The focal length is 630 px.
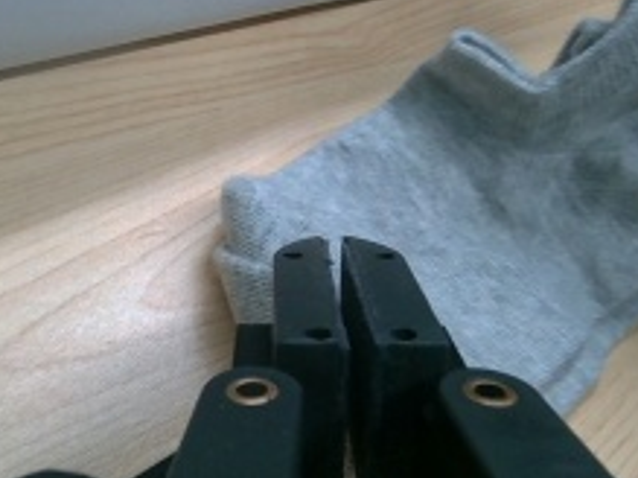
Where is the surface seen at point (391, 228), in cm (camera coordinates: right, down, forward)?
(1.7, -0.2, 15.4)

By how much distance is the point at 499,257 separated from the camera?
6.22 inches

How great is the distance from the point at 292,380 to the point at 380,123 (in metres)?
0.12

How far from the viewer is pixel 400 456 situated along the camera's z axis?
0.255ft

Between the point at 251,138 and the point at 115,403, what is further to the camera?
the point at 251,138

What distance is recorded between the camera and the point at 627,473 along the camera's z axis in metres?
0.13

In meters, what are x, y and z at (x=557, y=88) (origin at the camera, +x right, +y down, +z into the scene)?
(0.055, -0.035, 0.152)

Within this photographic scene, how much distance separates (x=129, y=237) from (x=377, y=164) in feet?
0.22

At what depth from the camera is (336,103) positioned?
18.7cm

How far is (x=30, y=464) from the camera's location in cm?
9.8

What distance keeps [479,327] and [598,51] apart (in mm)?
65

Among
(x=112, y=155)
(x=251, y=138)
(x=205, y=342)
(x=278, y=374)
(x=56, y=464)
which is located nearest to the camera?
(x=278, y=374)

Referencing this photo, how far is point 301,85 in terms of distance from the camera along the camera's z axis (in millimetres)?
187

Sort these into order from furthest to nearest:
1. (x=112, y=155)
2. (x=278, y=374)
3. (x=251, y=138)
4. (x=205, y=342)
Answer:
(x=251, y=138)
(x=112, y=155)
(x=205, y=342)
(x=278, y=374)

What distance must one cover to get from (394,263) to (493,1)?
0.679 feet

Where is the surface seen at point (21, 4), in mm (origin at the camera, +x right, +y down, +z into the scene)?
(-65, -51, 134)

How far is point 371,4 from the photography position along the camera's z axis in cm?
23.2

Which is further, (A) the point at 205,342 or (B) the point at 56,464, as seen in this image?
(A) the point at 205,342

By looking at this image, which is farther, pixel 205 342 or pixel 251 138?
pixel 251 138

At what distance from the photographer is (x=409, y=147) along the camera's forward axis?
171 mm

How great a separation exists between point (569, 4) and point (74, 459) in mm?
284

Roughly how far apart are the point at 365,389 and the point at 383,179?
9.1 centimetres

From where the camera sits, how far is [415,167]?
168 mm
